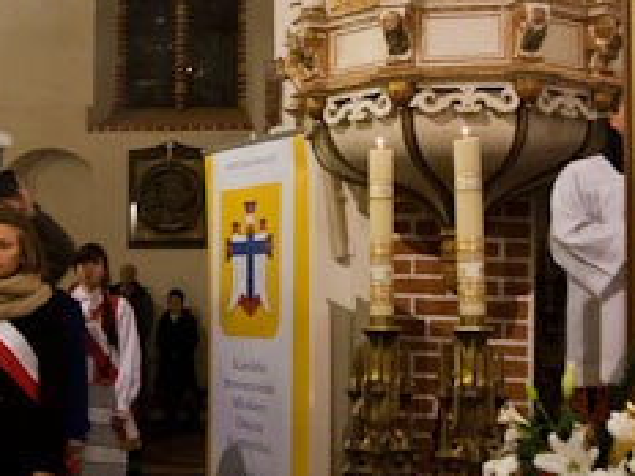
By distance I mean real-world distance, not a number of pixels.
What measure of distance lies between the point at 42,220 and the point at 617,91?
2401 millimetres

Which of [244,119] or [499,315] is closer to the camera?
[499,315]

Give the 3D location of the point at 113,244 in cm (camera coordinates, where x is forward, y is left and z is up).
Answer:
(1158, 214, -7)

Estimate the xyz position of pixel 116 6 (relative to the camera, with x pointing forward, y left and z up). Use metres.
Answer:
(11.50, 2.10, 2.42)

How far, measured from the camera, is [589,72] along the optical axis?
4.31 m

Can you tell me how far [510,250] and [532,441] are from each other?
1990mm

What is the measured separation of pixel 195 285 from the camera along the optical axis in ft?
37.9

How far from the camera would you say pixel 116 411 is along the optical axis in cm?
568

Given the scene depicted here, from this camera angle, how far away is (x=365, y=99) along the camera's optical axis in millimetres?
4213

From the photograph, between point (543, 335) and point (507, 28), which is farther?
point (543, 335)

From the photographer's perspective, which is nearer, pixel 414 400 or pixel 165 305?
pixel 414 400

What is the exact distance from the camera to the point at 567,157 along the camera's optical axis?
14.2 feet

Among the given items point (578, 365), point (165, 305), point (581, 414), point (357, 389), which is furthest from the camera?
point (165, 305)

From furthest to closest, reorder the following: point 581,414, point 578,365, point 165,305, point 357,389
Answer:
point 165,305 > point 578,365 > point 357,389 > point 581,414

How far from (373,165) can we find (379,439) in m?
0.87

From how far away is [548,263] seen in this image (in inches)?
195

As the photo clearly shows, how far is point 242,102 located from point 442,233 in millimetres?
7212

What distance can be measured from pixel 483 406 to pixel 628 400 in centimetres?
57

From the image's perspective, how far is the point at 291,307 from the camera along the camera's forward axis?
4.47 m

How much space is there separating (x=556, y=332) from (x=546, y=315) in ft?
0.29

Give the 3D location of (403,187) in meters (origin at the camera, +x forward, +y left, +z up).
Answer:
(4.67, -0.34, 0.21)

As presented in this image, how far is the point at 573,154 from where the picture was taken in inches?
171

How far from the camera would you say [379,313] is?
3.63 m
